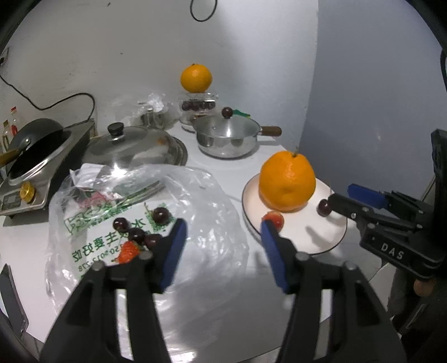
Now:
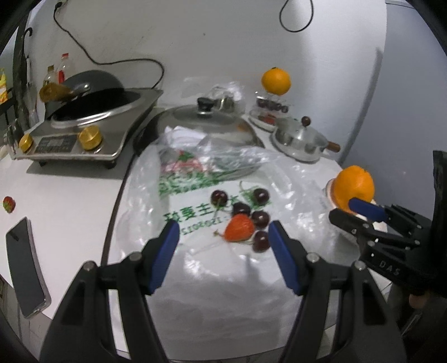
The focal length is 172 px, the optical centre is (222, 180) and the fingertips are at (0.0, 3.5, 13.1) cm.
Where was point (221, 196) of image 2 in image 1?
[120, 224]
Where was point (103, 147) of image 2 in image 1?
[36, 197]
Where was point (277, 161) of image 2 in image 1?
[170, 175]
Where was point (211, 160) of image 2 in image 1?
[111, 189]
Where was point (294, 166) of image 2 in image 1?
[191, 176]
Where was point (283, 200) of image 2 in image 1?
[185, 215]
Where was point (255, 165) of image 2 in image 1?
[152, 183]
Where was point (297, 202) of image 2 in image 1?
[196, 216]
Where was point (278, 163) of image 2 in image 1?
[173, 177]
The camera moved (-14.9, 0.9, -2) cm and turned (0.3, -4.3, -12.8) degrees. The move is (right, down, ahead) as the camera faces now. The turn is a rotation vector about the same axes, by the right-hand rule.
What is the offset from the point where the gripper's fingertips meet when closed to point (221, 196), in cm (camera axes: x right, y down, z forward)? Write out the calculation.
Same point in image 1: (120, 224)
Lens distortion: too large to triangulate
Depth by eye ≈ 25.1 cm
Right of the camera = (x − centre x) × depth / focal length = (221 − 222) × 25.1 / 172 = -0.1 cm
Down from the camera = (y − centre y) × depth / focal length = (196 − 180) × 25.1 / 172 = 2.3 cm
From the fingertips = (right, down, depth) − fingertips = (-0.1, 2.3, 25.1) − (0.0, 3.5, 13.1) = (-0.1, -1.2, 12.0) cm
Is that point where the fingertips would close? no
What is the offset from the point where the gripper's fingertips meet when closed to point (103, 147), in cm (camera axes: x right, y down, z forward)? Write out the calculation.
Same point in image 1: (36, 197)
Lens distortion: too large to triangulate
Depth by eye ≈ 21.7 cm
Right of the camera ≈ -18.6 cm
Down from the camera ≈ -5.1 cm
From the fingertips = (right, down, depth) − fingertips = (-18.6, -5.1, 21.7) − (0.0, 3.5, 13.1) = (-18.6, -8.6, 8.6) cm
Is that point where the fingertips would close? no
